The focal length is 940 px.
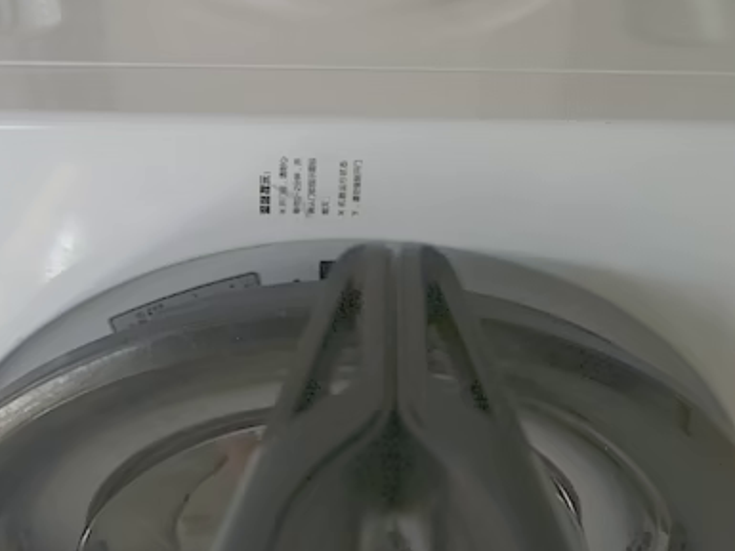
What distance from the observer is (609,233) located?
1.361 ft

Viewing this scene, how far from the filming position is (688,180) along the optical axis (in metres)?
0.398

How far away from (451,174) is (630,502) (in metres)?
0.187

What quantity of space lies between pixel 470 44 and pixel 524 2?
0.066 metres

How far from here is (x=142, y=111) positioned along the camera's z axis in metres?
0.384

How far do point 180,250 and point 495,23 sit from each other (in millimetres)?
192

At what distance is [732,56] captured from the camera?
43.3 centimetres

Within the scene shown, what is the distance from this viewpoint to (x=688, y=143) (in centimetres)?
38.7

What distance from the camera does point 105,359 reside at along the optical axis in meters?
0.402

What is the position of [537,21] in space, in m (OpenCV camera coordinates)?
(0.087, -0.128, 0.459)

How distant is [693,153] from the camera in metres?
0.389

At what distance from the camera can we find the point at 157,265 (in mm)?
425

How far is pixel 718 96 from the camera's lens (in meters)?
0.398

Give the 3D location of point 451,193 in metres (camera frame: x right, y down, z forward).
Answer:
(0.037, -0.035, 0.401)

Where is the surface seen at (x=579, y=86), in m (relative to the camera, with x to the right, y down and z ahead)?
(0.095, -0.083, 0.405)
